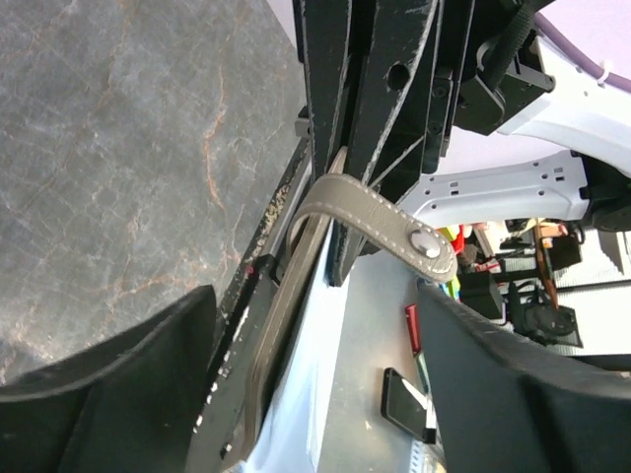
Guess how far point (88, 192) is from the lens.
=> 35.1 cm
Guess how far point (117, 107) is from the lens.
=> 38.8 cm
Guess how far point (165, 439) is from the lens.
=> 9.8 cm
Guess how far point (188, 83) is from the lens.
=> 46.9 cm
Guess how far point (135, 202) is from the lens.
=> 38.5 cm
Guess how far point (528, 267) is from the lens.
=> 358.7 cm
